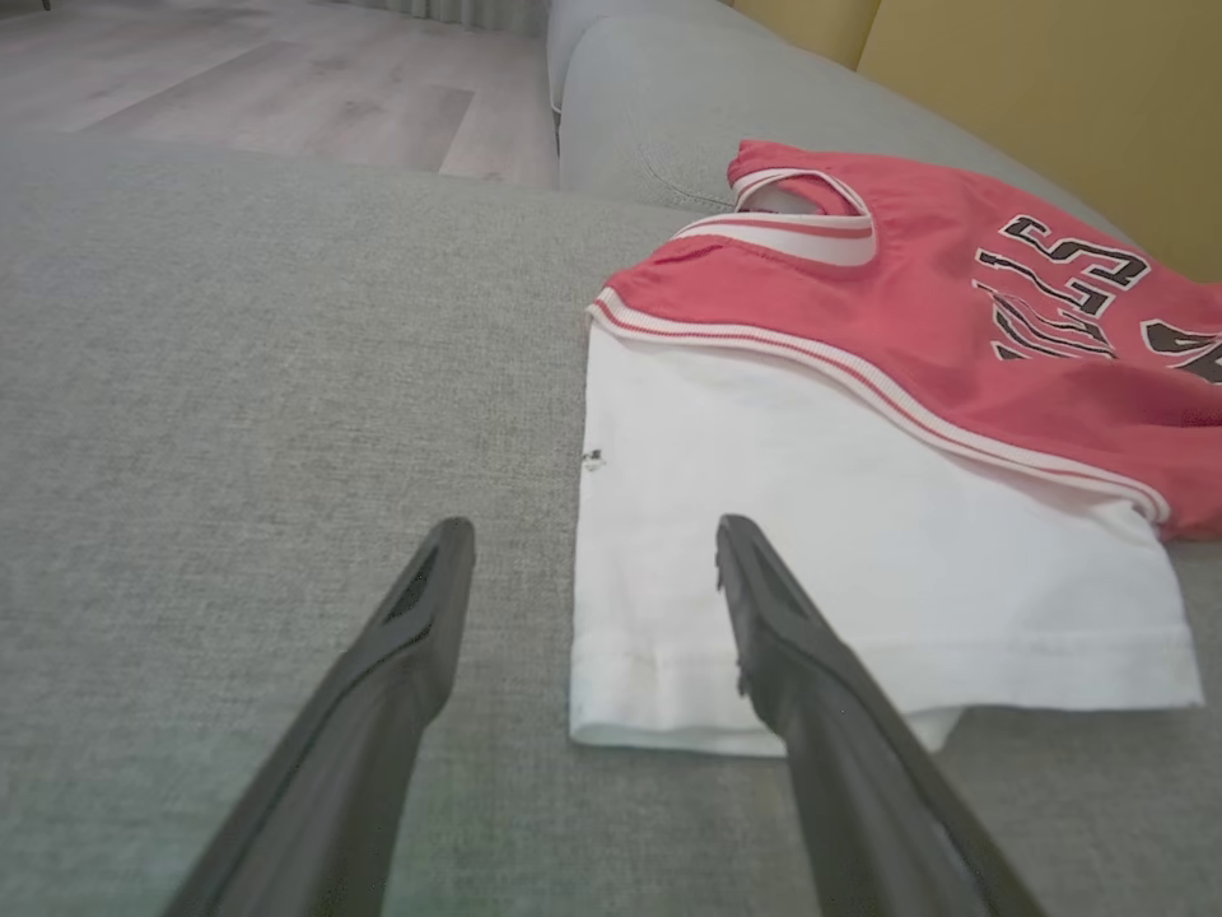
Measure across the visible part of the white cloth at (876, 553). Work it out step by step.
Physical size ≈ 12.9 cm
Edges: (578, 535), (1172, 572)
Size in the image = √((1172 - 578)² + (572 - 535)²) = 595 px
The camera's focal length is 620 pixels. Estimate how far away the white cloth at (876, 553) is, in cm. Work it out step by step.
Distance = focal length · physical size / size in the image = 620 · 12.9 / 595 = 13.4 cm
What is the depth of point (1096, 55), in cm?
73.5
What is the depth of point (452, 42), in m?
2.52
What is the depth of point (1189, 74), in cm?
61.8
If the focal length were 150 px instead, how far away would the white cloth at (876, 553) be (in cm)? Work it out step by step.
Distance = focal length · physical size / size in the image = 150 · 12.9 / 595 = 3.3 cm
